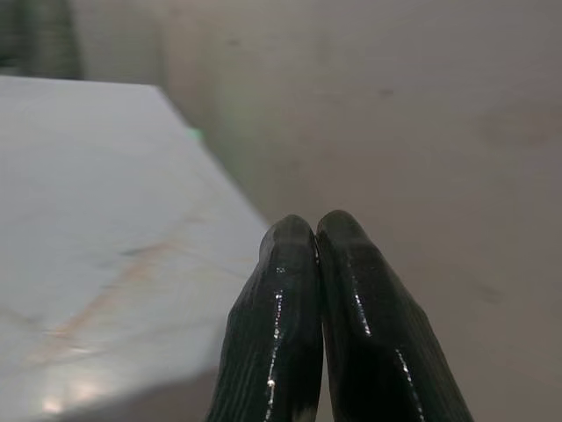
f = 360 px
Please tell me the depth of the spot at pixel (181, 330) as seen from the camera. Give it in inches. 8.3in
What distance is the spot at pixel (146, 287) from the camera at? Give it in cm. 23.7cm
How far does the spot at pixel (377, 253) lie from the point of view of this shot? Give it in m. 0.073m
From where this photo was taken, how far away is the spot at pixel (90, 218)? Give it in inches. 11.9in
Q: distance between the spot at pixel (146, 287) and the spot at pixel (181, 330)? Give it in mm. 45mm
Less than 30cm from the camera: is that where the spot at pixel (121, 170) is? no
